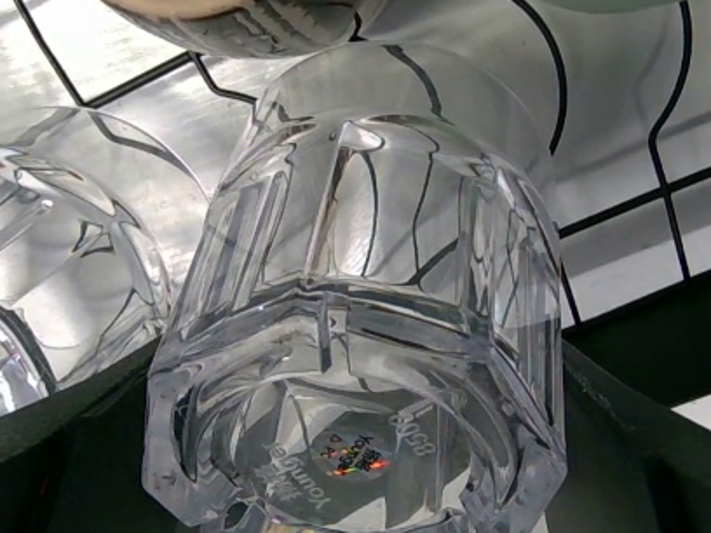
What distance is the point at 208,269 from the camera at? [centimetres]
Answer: 10.0 centimetres
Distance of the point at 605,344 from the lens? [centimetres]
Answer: 21.0 centimetres
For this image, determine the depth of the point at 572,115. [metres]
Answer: 0.206 metres
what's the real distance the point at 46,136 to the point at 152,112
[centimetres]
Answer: 3.0 centimetres
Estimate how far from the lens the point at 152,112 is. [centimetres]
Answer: 20.9 centimetres
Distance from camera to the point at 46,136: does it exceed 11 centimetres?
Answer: yep
